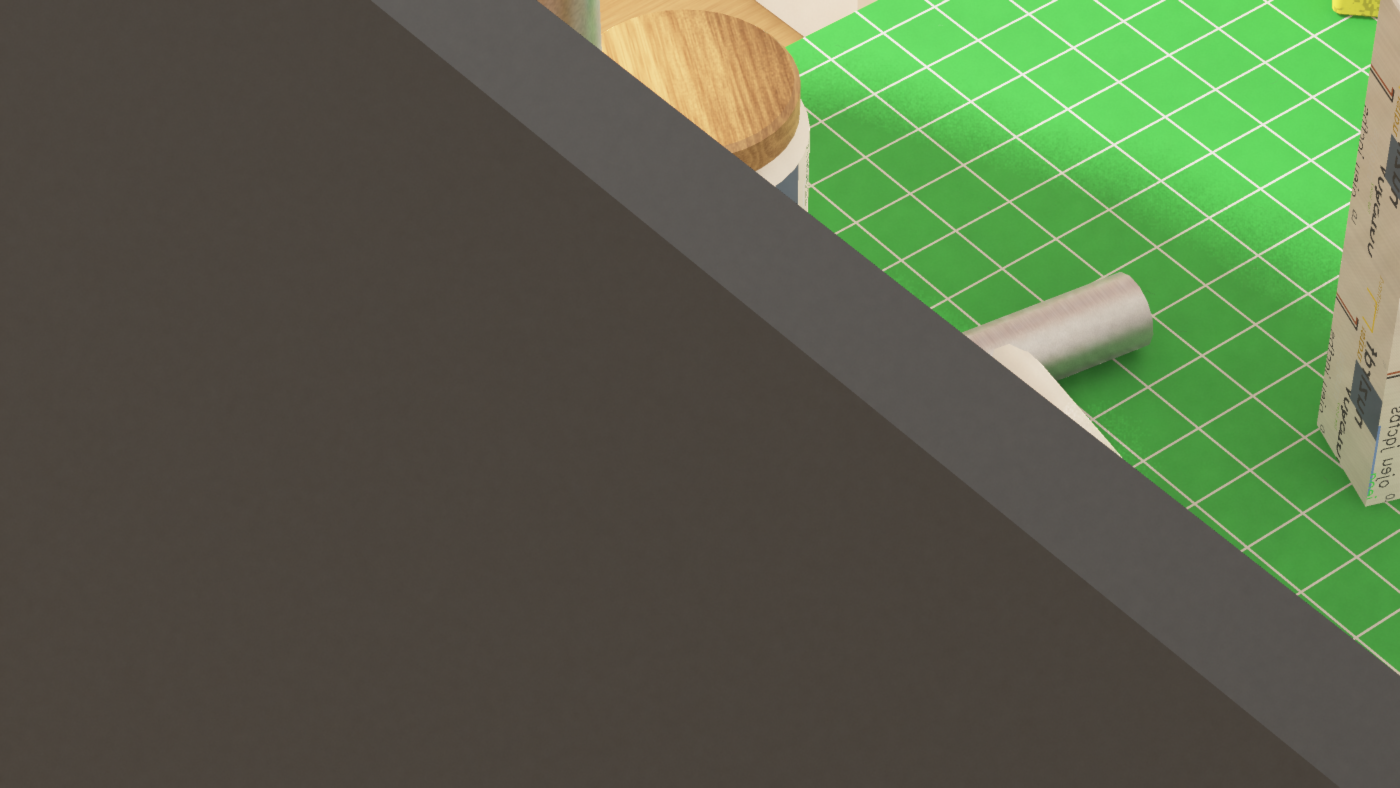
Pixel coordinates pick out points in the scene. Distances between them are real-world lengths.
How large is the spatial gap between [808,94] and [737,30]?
7.94 inches

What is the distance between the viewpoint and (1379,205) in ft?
4.040

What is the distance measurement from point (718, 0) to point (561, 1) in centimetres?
188.5

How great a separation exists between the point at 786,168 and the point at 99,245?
482 millimetres

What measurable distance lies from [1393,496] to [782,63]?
0.818 feet

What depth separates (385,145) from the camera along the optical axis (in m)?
0.648

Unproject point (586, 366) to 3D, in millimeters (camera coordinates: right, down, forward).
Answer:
(-18, -4, 628)

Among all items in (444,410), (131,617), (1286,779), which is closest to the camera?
(1286,779)

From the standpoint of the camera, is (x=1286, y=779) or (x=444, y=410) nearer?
(x=1286, y=779)

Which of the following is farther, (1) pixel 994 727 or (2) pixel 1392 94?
(2) pixel 1392 94

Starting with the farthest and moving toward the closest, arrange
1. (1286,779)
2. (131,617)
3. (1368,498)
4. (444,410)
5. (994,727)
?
(1368,498) > (131,617) > (444,410) > (994,727) > (1286,779)

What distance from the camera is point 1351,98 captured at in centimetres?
144.3

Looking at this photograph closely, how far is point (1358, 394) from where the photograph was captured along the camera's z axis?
1.281 meters

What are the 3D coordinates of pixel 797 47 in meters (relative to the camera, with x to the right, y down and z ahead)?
(0.036, -0.127, 1.464)

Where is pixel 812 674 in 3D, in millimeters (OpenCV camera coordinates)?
(17, 43, 615)

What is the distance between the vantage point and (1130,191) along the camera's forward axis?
4.617ft

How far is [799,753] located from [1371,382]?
0.670m

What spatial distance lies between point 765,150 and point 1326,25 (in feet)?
1.110

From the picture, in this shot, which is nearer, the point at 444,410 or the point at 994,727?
the point at 994,727

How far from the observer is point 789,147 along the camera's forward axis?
48.45 inches

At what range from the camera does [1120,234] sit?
4.565 feet

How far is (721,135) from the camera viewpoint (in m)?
1.210

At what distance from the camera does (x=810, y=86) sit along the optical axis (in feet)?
4.752
